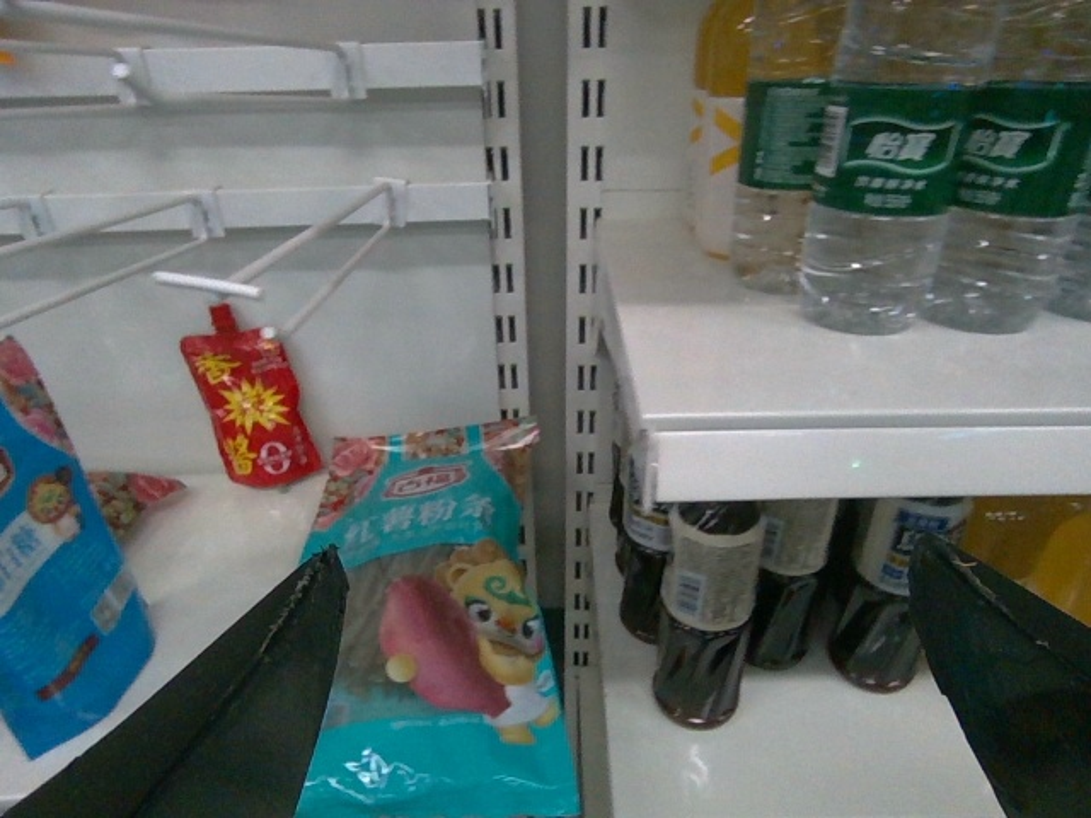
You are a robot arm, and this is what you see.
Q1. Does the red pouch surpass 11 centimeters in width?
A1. no

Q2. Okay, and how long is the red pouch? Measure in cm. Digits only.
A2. 17.6

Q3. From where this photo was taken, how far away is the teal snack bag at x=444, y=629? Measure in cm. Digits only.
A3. 44.1

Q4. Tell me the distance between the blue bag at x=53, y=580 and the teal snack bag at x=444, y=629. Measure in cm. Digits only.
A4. 24.0

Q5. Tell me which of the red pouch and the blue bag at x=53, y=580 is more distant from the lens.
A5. red pouch

